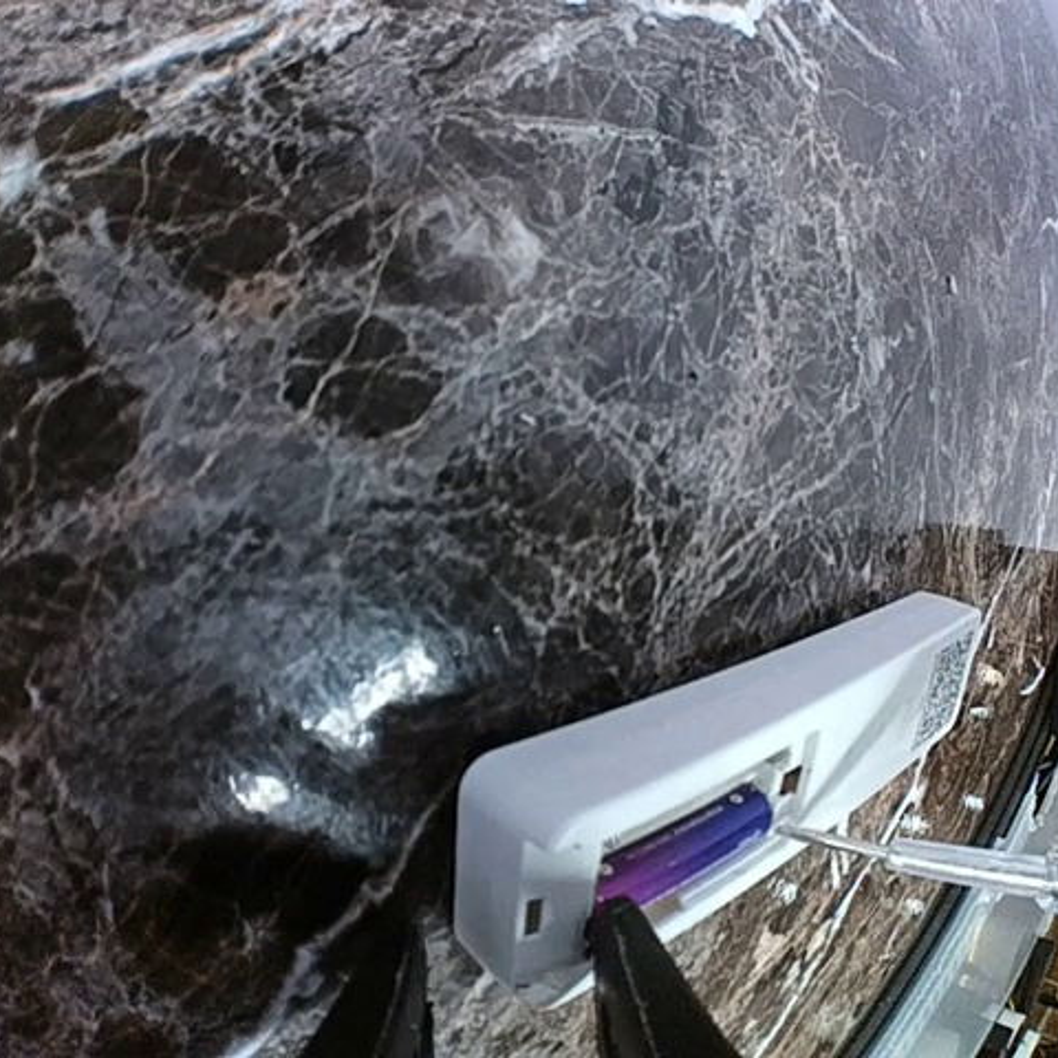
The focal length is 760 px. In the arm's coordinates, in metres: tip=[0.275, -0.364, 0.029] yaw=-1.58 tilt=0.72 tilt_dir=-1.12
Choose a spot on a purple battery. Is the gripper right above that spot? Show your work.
Purple battery: pixel (640, 871)
Going straight down, the gripper lands at: (515, 932)
Error right in the picture ~ 0.019 m
Error up in the picture ~ 0.005 m
Picture right, in the arm's axes = (cos(yaw), sin(yaw)) = (cos(-1.58), sin(-1.58)) = (-0.009, -1.000)
Picture up, in the arm's axes = (-sin(yaw), cos(yaw)) = (1.000, -0.009)
Move = error right * picture right + error up * picture up = 0.019 * (-0.009, -1.000) + 0.005 * (1.000, -0.009) = (0.005, -0.019) m
Target = tip + move = (0.275, -0.364) + (0.005, -0.019) = (0.280, -0.383) m
Length of the move = sqrt(0.005**2 + (-0.019)**2) = 0.01965 m
Lined up (within 0.02 m)? 0.01965 < 0.02, so yes
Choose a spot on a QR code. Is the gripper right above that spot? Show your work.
QR code: pixel (948, 666)
Going straight down, the gripper lands at: (515, 932)
Error right in the picture ~ 0.122 m
Error up in the picture ~ 0.012 m
Picture right, in the arm's axes = (cos(yaw), sin(yaw)) = (cos(-1.58), sin(-1.58)) = (-0.009, -1.000)
Picture up, in the arm's axes = (-sin(yaw), cos(yaw)) = (1.000, -0.009)
Move = error right * picture right + error up * picture up = 0.122 * (-0.009, -1.000) + 0.012 * (1.000, -0.009) = (0.011, -0.122) m
Target = tip + move = (0.275, -0.364) + (0.011, -0.122) = (0.286, -0.486) m
Length of the move = sqrt(0.011**2 + (-0.122)**2) = 0.122 m
Lined up (within 0.02 m)? 0.122 >= 0.02, so no
